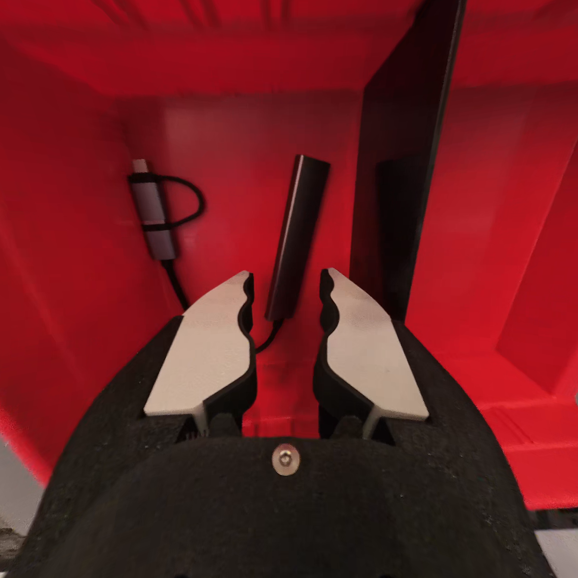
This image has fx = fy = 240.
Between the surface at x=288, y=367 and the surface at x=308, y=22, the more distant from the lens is the surface at x=288, y=367.
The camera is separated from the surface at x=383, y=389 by 6.7 cm.
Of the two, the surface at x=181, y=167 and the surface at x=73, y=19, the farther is the surface at x=181, y=167.
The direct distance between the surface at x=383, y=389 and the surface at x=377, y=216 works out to 8.2 cm.
